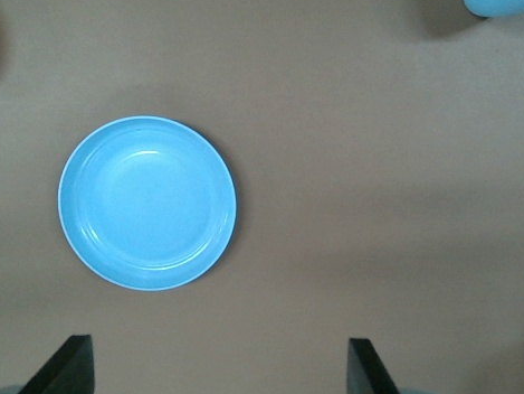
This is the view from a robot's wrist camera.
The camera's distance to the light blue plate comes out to 50.5 cm.
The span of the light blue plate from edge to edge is 20.1 cm.
